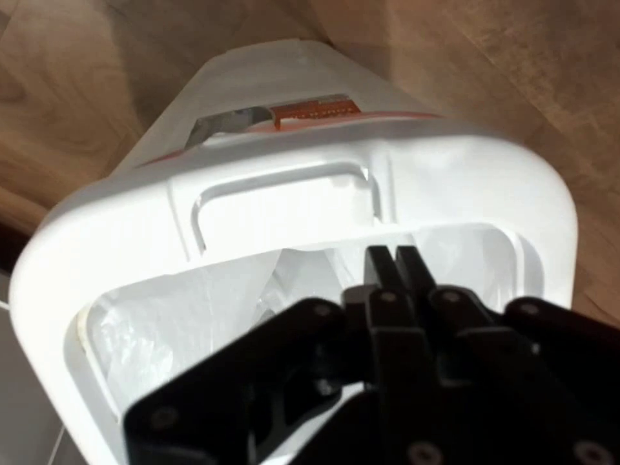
I want to know how far the liner at pixel x=165, y=336 is from the camera. A rough figure will do. 0.25 metres.
In three-dimensional space, how far apart are the liner at pixel x=165, y=336 and point x=613, y=145? A rough figure will do. 0.96 metres.
What's the range from the camera to point x=199, y=327? A rough figure will do. 0.25 metres.
Find out if point x=65, y=397 is farther than 0.18 metres from the camera
Answer yes or no. Yes.
Camera distance of point x=106, y=19? A rough figure will do. 0.70 metres.
